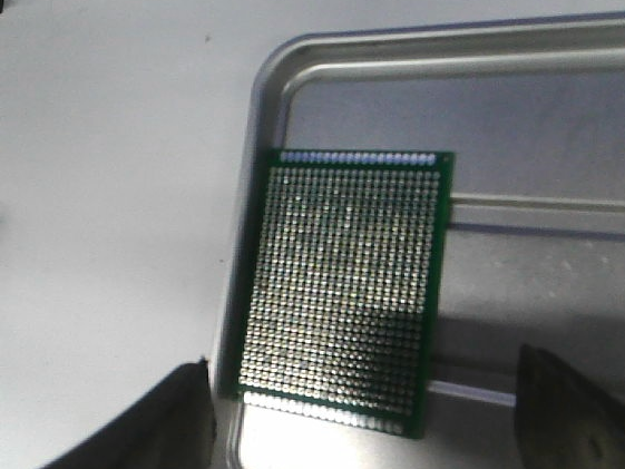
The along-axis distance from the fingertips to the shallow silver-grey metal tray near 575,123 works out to 2.1 in.
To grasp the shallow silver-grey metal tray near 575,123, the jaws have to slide right.
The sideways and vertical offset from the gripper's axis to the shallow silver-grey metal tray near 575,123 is 2.2 in right and 2.0 in up.
